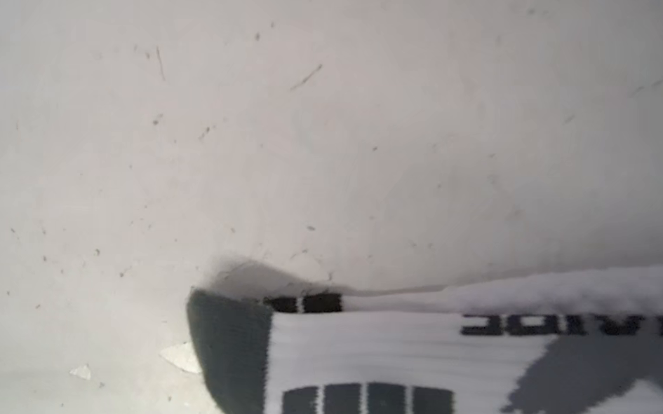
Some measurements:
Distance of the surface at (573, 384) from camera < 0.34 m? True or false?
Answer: true
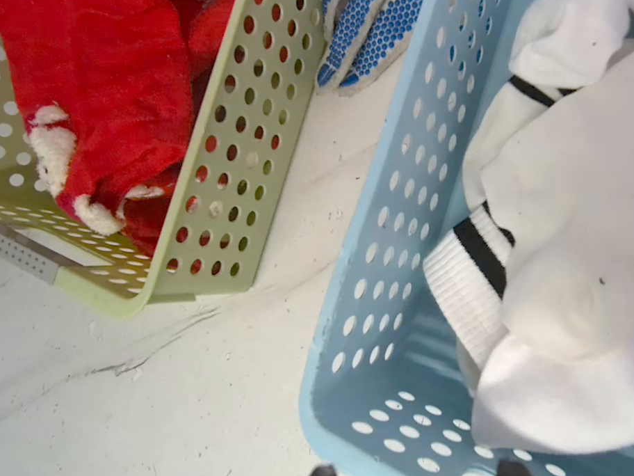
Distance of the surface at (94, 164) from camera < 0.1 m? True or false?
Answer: false
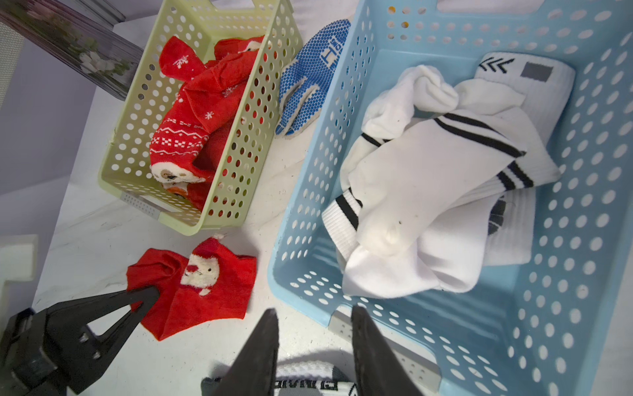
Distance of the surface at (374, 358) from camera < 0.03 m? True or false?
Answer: false
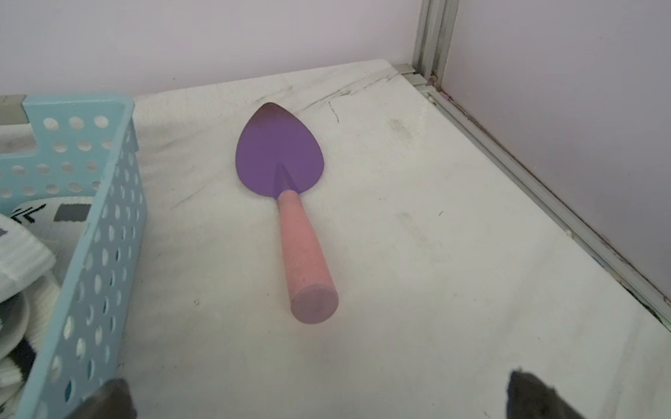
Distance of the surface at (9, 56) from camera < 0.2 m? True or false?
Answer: false
